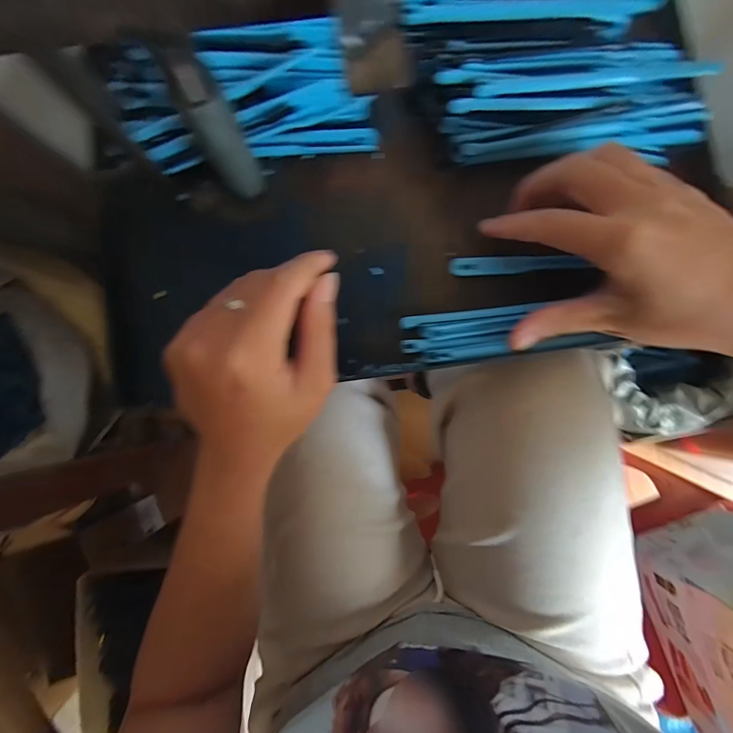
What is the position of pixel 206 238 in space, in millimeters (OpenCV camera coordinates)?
(-109, -87, 246)

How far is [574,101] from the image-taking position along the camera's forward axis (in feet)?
0.700

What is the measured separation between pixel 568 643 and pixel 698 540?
0.331 m

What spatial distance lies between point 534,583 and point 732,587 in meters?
0.303

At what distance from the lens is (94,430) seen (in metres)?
0.480

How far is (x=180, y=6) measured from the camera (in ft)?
0.406

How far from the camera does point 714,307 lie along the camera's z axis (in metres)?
0.166

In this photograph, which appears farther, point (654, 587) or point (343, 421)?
point (654, 587)

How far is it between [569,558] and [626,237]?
236 mm

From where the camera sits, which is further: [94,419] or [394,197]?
[94,419]

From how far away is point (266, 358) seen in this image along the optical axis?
16.1 centimetres

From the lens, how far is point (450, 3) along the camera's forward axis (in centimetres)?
23.7

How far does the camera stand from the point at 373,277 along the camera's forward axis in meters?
0.236

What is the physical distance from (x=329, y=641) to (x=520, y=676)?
0.195 meters

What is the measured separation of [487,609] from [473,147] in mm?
370

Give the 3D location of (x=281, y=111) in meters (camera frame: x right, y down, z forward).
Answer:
(-0.050, -0.152, 0.214)

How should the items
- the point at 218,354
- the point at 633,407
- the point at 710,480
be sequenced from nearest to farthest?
the point at 218,354
the point at 633,407
the point at 710,480

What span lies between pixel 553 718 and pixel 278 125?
359mm

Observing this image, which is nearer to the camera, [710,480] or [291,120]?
[291,120]

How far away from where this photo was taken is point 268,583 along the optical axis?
32.7 cm

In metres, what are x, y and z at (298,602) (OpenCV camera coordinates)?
(-0.064, 0.221, 0.336)

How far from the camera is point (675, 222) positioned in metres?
0.163

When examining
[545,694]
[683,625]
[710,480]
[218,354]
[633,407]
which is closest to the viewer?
[218,354]
